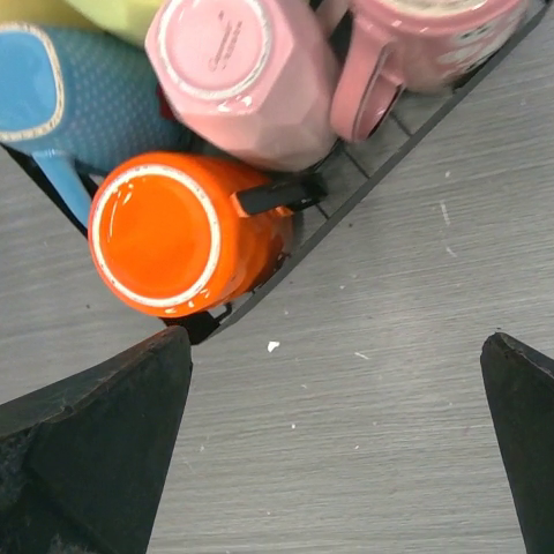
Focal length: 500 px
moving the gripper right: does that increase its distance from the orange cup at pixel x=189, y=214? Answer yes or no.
Yes.
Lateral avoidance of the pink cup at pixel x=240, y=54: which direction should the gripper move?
Right.
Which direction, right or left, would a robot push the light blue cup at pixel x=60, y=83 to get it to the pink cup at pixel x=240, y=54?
Right.
